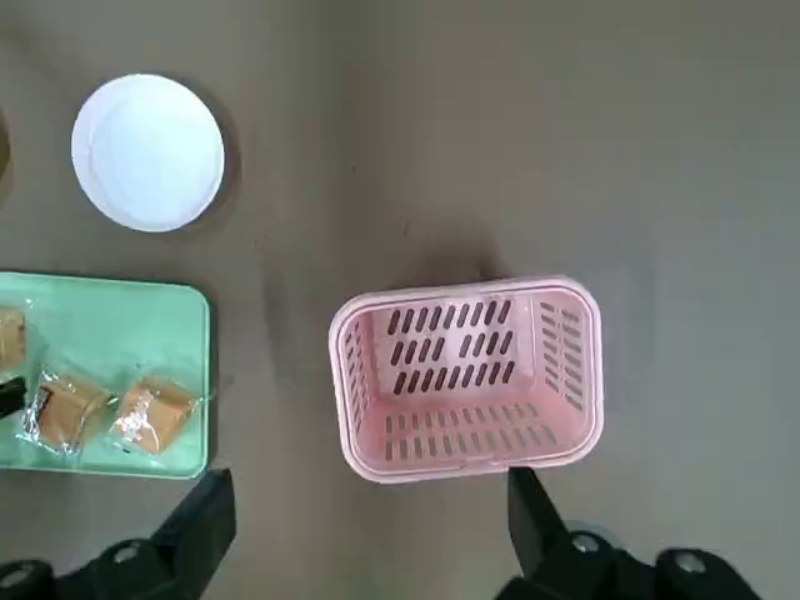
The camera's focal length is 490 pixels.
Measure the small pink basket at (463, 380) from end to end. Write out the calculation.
True size ~ 27.4 cm
Endpoints: (337, 393), (600, 365)
Size in pixels = sqrt((600 - 337)**2 + (393 - 365)**2) = 264 px
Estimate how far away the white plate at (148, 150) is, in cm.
57.0
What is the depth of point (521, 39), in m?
0.59
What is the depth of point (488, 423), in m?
0.59
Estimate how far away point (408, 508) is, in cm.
67.7
